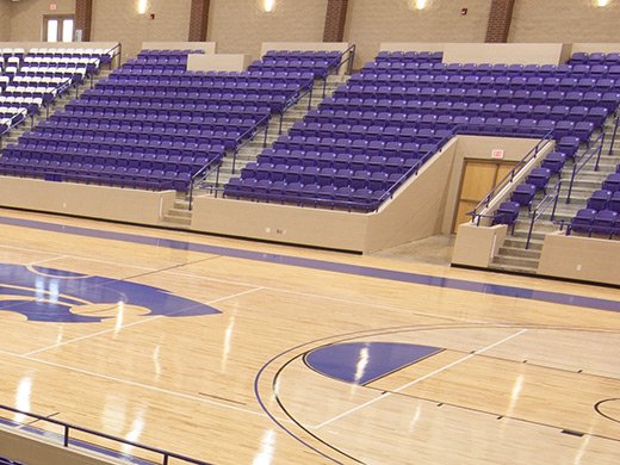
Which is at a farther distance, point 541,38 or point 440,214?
point 541,38

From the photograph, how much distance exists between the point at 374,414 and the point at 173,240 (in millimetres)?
8466

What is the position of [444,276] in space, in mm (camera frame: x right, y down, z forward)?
(1569, 575, 16509)

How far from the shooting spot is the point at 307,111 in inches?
878

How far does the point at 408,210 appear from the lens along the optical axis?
18758mm

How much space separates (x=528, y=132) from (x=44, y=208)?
25.6 ft

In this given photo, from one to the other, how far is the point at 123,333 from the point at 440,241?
8.36 m

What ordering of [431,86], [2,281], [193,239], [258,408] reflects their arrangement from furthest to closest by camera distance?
[431,86]
[193,239]
[2,281]
[258,408]

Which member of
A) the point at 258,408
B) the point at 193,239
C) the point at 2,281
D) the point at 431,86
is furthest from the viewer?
the point at 431,86

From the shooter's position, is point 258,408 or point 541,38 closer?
point 258,408

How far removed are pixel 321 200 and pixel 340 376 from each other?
24.6 feet

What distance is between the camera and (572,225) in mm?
16905

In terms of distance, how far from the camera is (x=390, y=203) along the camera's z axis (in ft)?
59.8

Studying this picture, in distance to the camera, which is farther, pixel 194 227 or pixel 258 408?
pixel 194 227

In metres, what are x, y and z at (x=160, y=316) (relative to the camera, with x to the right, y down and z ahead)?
(-1.64, 0.94, 12.86)

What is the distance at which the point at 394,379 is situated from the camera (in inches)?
440

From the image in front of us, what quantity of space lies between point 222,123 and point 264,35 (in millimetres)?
4589

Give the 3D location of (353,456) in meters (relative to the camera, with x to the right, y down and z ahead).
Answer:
(0.25, 1.67, 9.12)

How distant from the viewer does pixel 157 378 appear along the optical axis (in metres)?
10.5

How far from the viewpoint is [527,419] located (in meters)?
10.4

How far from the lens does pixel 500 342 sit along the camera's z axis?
12966 millimetres

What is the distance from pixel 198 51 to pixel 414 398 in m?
15.4

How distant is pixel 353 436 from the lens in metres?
9.53
